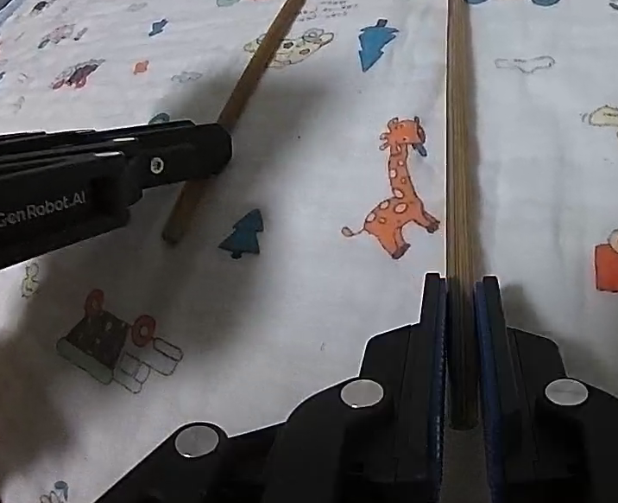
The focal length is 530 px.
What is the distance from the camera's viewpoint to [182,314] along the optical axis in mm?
165

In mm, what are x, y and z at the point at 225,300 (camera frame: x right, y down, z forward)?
(-26, 15, 161)

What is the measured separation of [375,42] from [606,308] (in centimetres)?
14.6

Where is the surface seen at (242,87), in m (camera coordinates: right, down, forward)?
(-0.031, -0.069, 0.222)

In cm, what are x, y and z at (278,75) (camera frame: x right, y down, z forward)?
(-1.5, -7.4, 22.0)

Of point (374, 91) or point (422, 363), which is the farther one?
point (374, 91)

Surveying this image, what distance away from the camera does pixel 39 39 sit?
1.367 ft

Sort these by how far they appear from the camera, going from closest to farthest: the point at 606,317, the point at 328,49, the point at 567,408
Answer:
the point at 567,408, the point at 606,317, the point at 328,49

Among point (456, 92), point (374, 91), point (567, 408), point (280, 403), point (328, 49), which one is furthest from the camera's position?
point (328, 49)

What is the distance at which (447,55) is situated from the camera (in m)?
0.184

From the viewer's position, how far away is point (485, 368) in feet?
0.300

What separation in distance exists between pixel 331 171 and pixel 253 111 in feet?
0.181

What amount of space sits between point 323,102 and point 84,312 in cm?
12.1

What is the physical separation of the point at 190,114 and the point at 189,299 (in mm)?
99

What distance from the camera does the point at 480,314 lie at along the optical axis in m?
0.106

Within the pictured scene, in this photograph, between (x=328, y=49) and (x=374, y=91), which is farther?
(x=328, y=49)

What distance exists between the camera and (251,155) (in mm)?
195

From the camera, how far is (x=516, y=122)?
0.510 feet

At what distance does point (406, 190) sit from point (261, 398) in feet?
0.244

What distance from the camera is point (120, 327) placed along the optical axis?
173 mm

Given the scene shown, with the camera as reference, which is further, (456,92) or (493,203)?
(456,92)

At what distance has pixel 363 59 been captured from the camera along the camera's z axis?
20.2 cm

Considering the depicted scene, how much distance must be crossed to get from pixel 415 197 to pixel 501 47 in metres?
0.075
